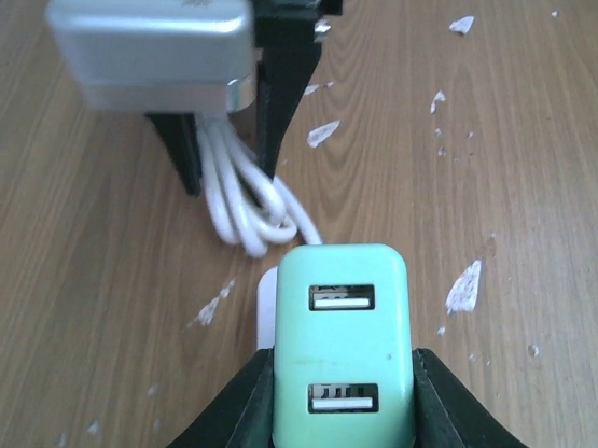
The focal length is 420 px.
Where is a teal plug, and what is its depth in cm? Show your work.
Location: (343, 403)
Edges: (275, 355), (411, 355)
Apparent span = 411 - 275 = 136 px
Actual span: about 2.5 cm
Depth = focal length * actual span / apparent span = 420 * 2.5 / 136 = 7.7 cm
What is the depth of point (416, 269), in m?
0.208
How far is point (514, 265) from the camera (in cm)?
20.5
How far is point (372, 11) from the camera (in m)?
0.282
